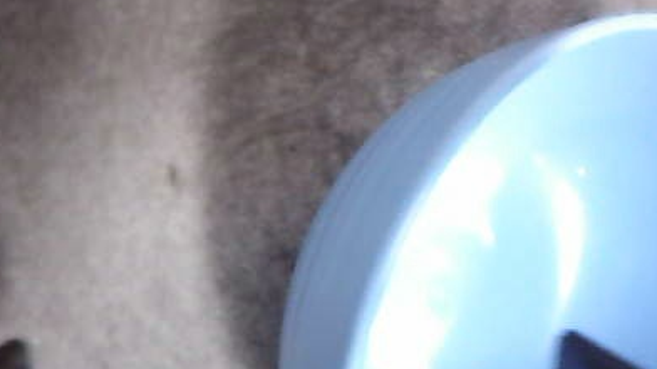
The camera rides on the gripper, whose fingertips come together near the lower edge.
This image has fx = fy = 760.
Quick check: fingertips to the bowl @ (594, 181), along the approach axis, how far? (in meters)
0.072 meters forward.
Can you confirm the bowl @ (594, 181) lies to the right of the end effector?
Yes.
